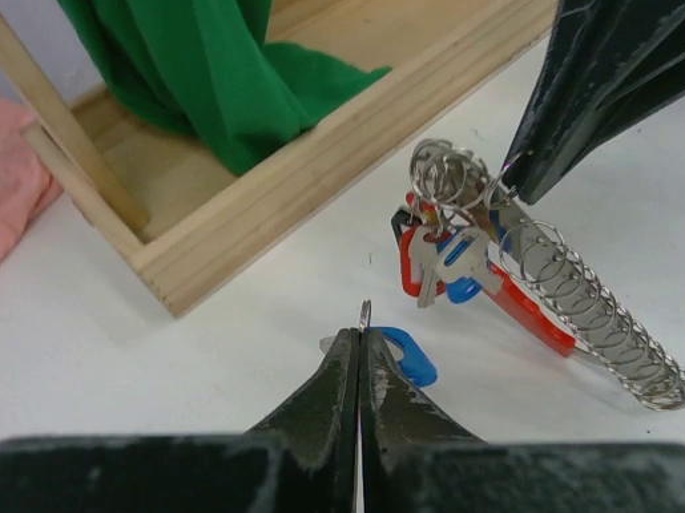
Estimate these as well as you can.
<question>How much distance separates the camera from pixel (350, 302)?
[a] 0.314 m [b] 0.209 m [c] 0.471 m [d] 0.140 m</question>
<answer>a</answer>
<question>Pixel (317, 13) and pixel (343, 92): which of them is farther from the lens?
[a] pixel (343, 92) [b] pixel (317, 13)</question>
<answer>b</answer>
<question>Length of the straight line joining pixel (317, 13) and pixel (350, 302)?
[a] 0.364 m [b] 0.184 m</question>
<answer>a</answer>
<question>Work out how far pixel (11, 239) is from the camera's viewpoint.
[a] 1.844 m [b] 0.201 m [c] 0.880 m [d] 0.420 m</question>
<answer>d</answer>
<question>How far do you reckon pixel (403, 384) is from pixel (507, 392)?
[a] 0.101 m [b] 0.548 m [c] 0.177 m [d] 0.312 m</question>
<answer>c</answer>
<question>Pixel (507, 392) — depth?
[a] 0.255 m [b] 0.422 m</question>
<answer>a</answer>
